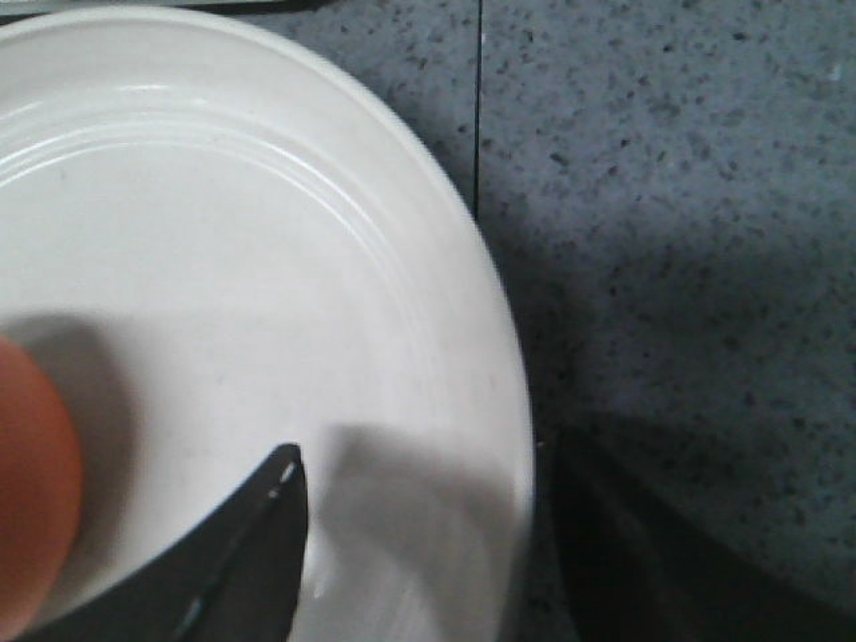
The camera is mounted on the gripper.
What is the projected distance from the fingertips to the plate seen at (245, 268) along the approach direction? Report lengths in centimeters. Number only.
Answer: 4.9
what in-plane offset gets the end effector aligned with the plate in the wrist cam view
Report lengths in centimeters. Number only. Positive means right and up.
Answer: (-4.5, +2.5)
